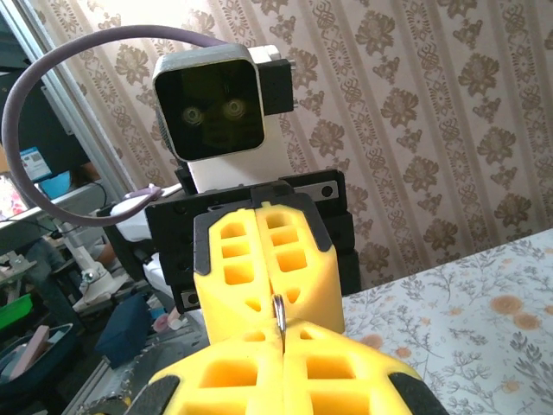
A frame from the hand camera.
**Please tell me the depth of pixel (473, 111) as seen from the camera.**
60.5 centimetres

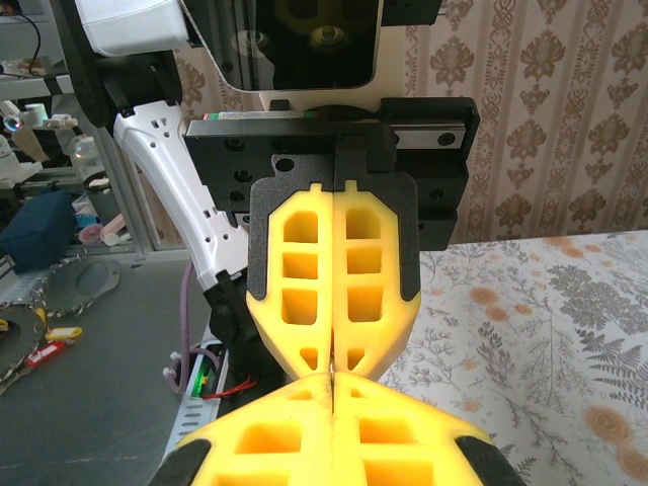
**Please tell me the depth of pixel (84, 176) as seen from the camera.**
85.0 centimetres

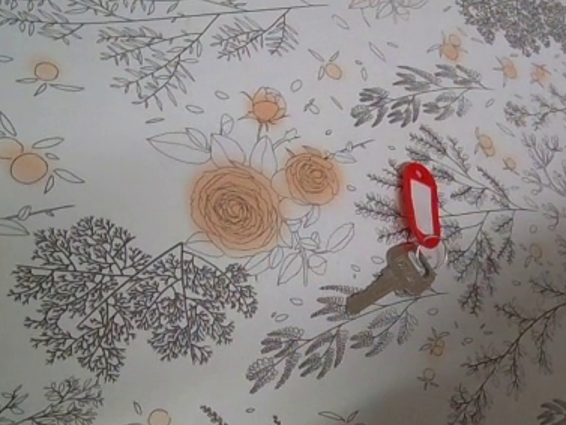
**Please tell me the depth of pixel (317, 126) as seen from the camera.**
28.8 centimetres

